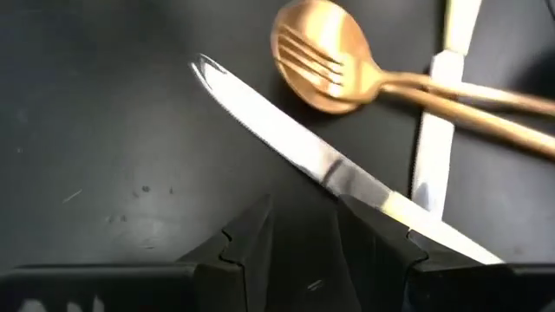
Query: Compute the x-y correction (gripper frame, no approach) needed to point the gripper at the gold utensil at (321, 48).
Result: right 0.7 cm; up 5.9 cm
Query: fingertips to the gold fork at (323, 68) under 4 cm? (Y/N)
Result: N
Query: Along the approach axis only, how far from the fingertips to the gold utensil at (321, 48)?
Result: 2.7 cm
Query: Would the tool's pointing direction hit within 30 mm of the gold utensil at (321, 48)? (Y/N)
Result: N
